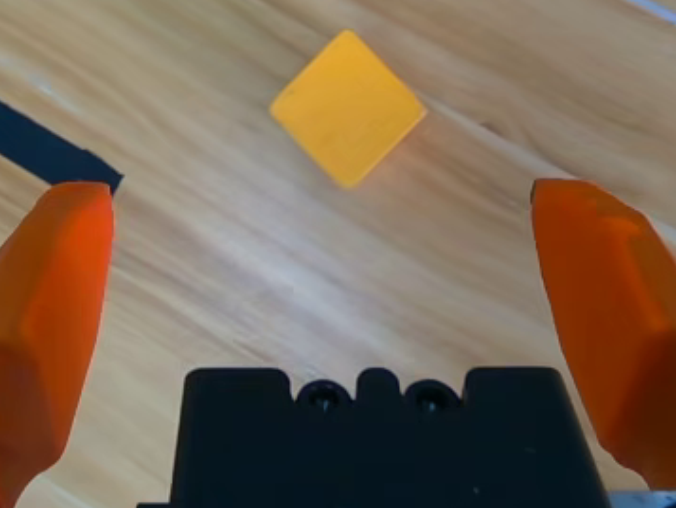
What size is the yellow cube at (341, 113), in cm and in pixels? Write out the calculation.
Real size ~ 3.9 cm
Edges: (304, 151), (387, 68)
Size in pixels = sqrt((387 - 304)**2 + (151 - 68)**2) = 117 px
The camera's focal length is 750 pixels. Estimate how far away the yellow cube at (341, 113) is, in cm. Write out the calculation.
Depth = focal length * real size / size in pixels = 750 * 3.9 / 117 = 25.0 cm
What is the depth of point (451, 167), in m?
0.281
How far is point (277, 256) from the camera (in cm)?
29.4
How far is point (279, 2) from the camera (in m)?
0.288
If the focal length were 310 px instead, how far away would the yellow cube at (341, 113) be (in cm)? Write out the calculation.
Depth = focal length * real size / size in pixels = 310 * 3.9 / 117 = 10.3 cm
